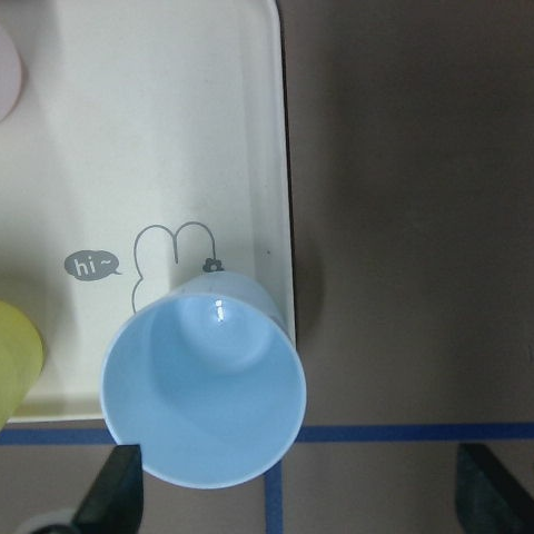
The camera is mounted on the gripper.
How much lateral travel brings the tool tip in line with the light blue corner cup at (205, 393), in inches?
1.6 to the left
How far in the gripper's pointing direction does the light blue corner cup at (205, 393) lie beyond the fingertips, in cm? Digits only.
8.8
